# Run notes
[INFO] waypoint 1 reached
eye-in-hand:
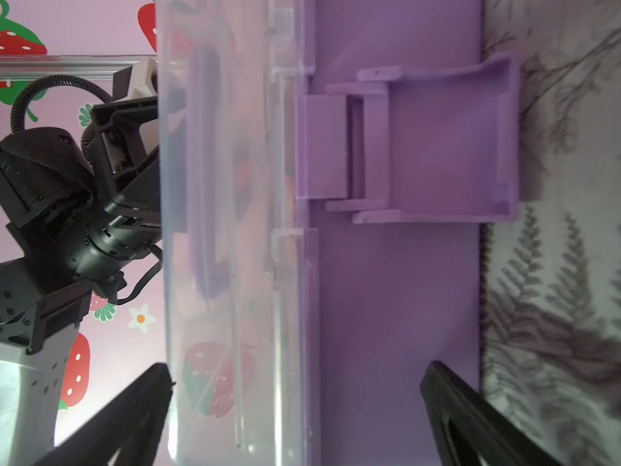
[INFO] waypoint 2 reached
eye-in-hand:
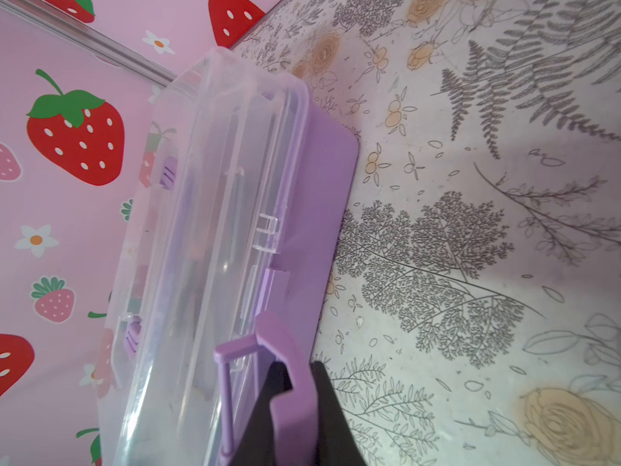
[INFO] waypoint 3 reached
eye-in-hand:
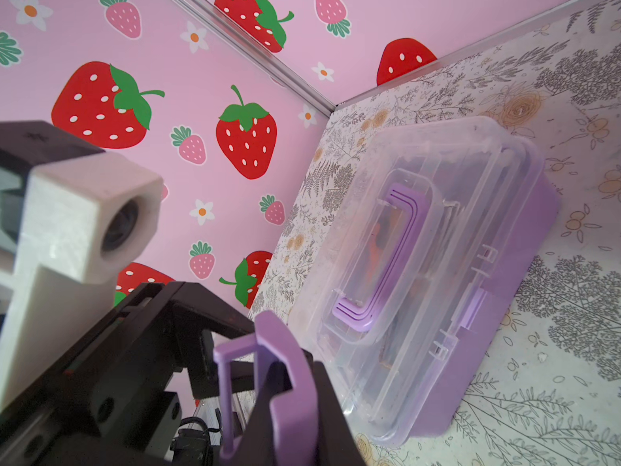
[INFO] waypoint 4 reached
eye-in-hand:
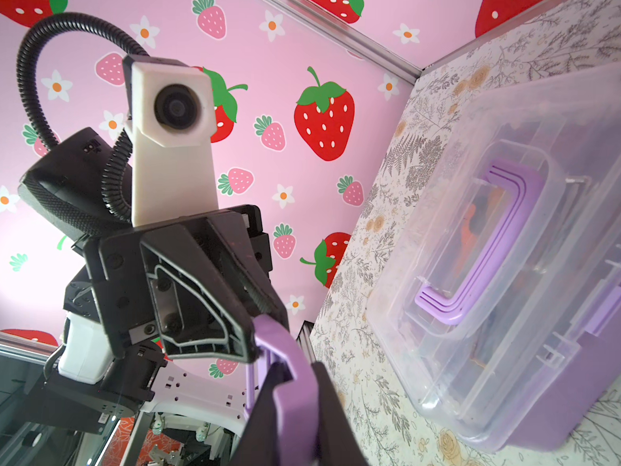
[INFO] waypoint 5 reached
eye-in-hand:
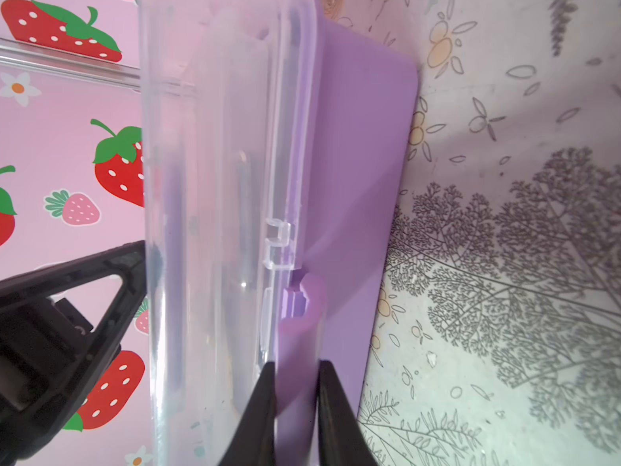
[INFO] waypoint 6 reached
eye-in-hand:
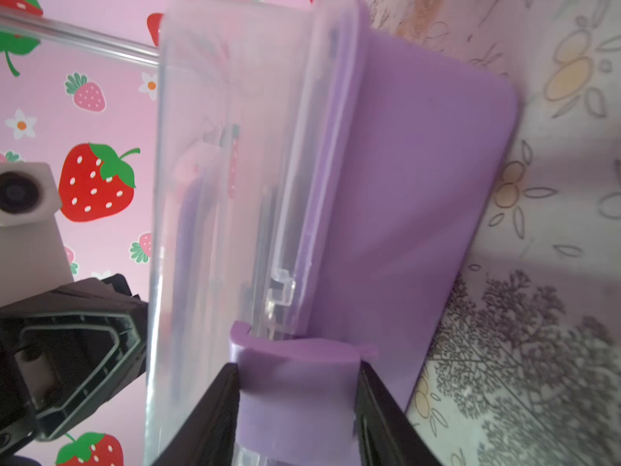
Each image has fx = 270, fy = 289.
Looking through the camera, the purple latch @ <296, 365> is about 3.4 inches away.
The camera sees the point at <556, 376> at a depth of 3.2 inches.
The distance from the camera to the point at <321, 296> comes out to 4.1 inches.
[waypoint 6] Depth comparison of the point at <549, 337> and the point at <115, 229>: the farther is the point at <115, 229>.
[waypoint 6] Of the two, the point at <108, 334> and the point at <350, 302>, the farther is the point at <108, 334>.
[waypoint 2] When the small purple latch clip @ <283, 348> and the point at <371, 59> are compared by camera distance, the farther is the point at <371, 59>.
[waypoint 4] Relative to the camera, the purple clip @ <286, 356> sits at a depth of 3.2 inches.
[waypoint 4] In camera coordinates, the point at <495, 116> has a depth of 9.1 inches.
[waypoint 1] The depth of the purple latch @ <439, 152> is 3.8 inches.
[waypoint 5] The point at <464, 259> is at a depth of 4.9 inches.
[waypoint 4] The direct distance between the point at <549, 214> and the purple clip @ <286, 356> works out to 7.4 inches.
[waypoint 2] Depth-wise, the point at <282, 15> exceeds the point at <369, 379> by 6.5 inches.
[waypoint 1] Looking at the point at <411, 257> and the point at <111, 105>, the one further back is the point at <111, 105>.
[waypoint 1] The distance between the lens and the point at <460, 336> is 4.1 inches.
